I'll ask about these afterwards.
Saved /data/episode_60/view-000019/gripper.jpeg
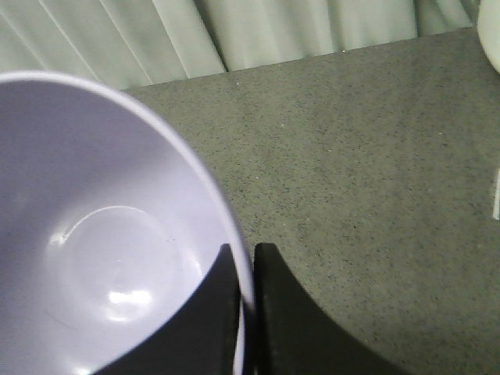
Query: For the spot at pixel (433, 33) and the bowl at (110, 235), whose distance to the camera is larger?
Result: spot at pixel (433, 33)
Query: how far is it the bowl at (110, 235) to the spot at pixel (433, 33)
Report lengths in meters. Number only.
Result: 0.707
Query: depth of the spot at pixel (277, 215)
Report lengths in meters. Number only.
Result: 0.539
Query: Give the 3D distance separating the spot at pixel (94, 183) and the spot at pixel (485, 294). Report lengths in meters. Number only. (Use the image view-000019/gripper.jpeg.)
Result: 0.397
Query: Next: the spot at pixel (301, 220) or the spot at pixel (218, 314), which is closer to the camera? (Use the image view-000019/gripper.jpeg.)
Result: spot at pixel (218, 314)
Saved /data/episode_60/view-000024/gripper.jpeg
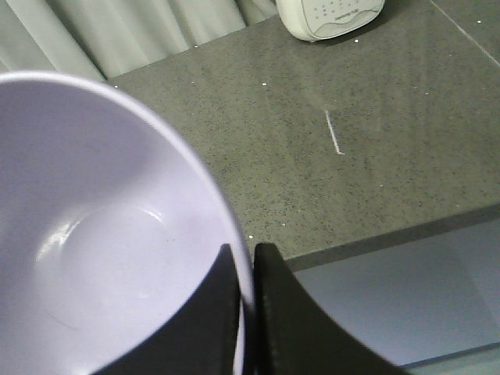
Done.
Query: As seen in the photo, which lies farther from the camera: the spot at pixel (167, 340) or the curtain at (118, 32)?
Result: curtain at (118, 32)
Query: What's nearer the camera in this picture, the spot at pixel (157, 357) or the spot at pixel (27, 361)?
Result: spot at pixel (157, 357)
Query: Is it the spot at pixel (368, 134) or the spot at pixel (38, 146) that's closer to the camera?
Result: spot at pixel (38, 146)
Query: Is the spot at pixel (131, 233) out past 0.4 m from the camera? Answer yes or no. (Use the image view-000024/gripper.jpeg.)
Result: No.
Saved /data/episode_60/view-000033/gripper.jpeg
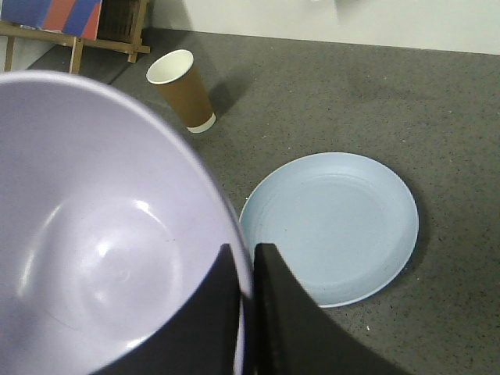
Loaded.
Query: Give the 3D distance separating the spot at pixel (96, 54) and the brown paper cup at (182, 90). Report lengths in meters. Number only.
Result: 0.616
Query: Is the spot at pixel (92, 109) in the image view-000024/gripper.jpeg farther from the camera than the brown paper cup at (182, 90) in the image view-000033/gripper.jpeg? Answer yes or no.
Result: No.
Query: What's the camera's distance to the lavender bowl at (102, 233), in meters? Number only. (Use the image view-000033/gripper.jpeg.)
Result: 0.162
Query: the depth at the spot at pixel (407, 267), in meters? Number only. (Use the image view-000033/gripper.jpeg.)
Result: 0.441
